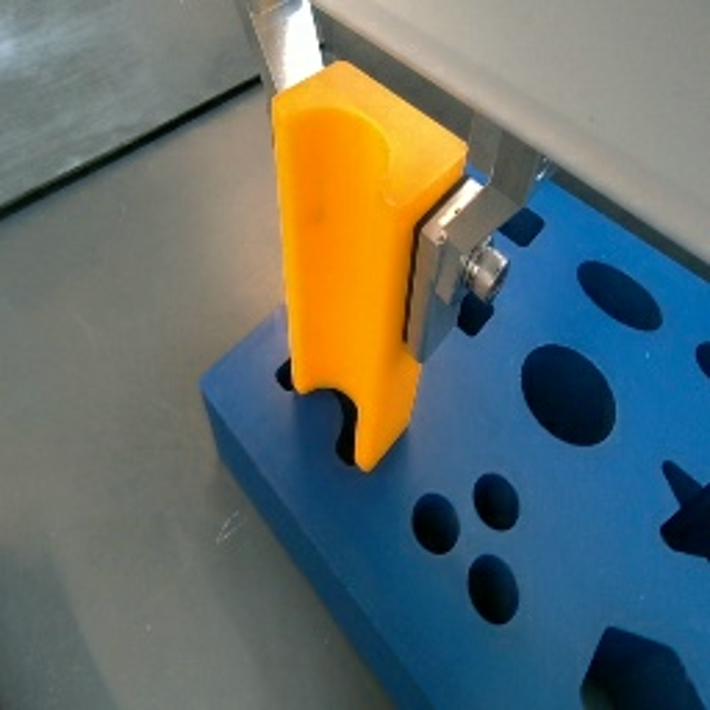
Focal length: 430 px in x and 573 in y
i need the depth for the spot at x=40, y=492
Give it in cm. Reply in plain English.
It's 22.0 cm away.
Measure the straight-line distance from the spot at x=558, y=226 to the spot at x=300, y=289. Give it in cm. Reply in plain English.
Just about 18.0 cm.
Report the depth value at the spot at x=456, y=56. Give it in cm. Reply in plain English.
The depth is 7.9 cm.
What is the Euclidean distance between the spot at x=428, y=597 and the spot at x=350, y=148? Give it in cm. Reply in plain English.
About 11.7 cm apart.
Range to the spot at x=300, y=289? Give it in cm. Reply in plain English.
Around 15.2 cm.
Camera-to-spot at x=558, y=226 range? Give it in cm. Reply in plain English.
About 25.6 cm from the camera.
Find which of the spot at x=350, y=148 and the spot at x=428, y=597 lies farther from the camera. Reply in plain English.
It would be the spot at x=428, y=597.
